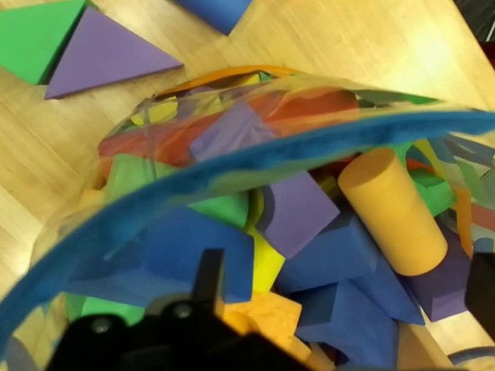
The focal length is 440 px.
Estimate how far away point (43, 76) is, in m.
0.32
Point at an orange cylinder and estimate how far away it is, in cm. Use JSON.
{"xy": [393, 212], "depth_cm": 25.6}
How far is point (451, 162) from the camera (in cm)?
27.0
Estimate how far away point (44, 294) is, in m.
0.10
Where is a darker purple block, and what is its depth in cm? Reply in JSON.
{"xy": [442, 297], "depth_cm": 29.0}
